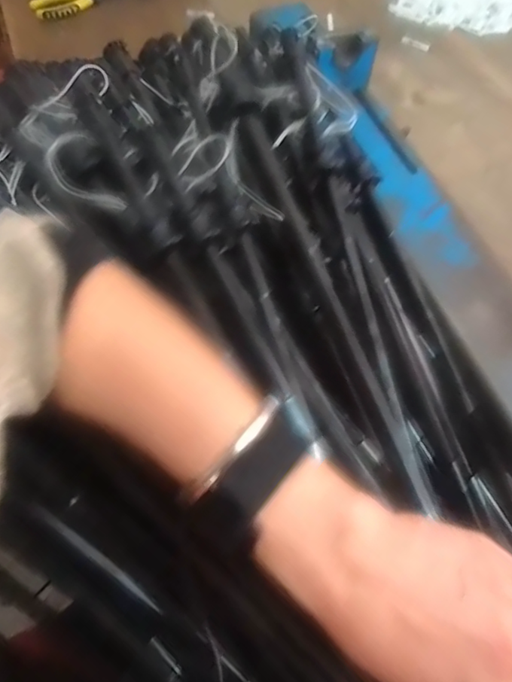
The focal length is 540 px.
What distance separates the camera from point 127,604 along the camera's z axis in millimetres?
361

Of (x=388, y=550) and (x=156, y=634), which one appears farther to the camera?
(x=156, y=634)

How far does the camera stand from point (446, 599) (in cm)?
24.3

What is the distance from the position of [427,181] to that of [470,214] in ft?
0.383

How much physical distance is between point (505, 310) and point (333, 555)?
0.299 m

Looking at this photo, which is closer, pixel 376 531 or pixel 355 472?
pixel 376 531

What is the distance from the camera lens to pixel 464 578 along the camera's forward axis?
25.0cm

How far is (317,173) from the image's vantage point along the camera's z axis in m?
0.442

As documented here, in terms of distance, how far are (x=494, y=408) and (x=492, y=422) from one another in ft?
0.036

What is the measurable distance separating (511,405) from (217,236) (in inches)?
10.08

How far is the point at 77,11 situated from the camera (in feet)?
2.460

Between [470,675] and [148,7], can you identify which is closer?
[470,675]

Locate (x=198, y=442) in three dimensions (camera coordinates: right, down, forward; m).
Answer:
(-0.025, 0.043, 0.247)

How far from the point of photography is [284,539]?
24.1 centimetres

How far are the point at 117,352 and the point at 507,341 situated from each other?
1.087 feet

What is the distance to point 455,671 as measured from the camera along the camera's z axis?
0.235 m

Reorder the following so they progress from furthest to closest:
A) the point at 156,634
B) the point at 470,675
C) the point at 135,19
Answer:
1. the point at 135,19
2. the point at 156,634
3. the point at 470,675

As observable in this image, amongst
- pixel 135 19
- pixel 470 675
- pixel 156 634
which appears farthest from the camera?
pixel 135 19

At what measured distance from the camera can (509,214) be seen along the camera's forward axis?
0.608 meters

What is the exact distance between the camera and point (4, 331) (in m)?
0.218

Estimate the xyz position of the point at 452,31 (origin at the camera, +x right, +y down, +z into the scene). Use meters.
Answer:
(0.291, -0.460, 0.744)

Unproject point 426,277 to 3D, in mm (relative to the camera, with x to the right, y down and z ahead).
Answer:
(148, -58, 463)

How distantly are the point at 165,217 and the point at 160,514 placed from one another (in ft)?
0.639
